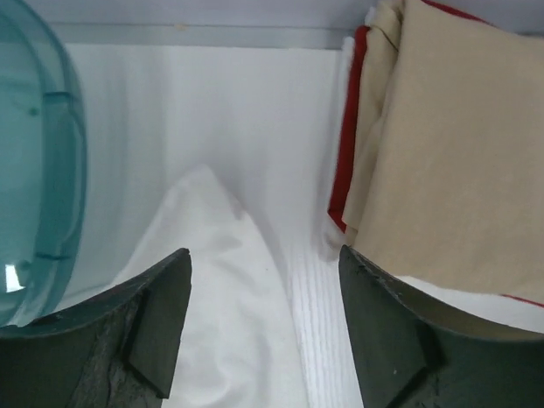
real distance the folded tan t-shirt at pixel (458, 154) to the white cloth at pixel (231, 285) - 8.4 inches
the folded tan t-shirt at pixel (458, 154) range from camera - 10.1 inches
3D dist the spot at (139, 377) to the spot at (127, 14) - 12.1 inches
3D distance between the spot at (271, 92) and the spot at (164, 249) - 6.8 inches
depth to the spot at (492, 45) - 10.5 inches
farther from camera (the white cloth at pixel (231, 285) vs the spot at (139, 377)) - the white cloth at pixel (231, 285)
